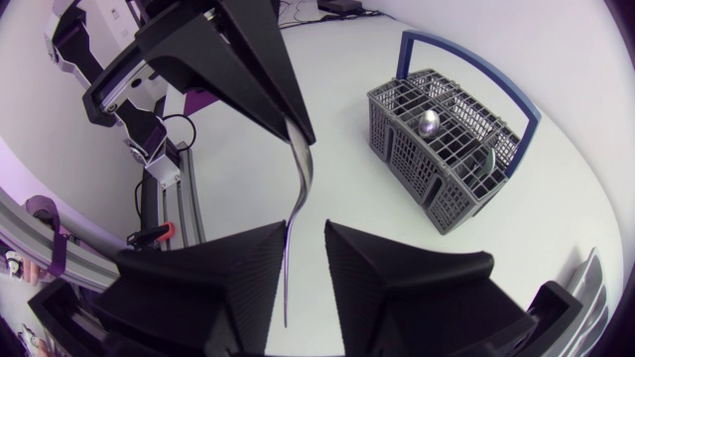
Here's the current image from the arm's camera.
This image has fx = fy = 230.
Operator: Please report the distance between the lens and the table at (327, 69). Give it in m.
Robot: 0.586 m
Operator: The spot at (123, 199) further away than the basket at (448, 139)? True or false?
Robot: true
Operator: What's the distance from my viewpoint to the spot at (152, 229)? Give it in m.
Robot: 0.312 m
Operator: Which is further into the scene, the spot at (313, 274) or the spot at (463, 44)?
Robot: the spot at (463, 44)
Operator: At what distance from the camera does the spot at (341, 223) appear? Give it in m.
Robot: 0.330 m
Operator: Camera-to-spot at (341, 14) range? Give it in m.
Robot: 0.863 m
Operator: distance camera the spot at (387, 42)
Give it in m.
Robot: 0.638 m
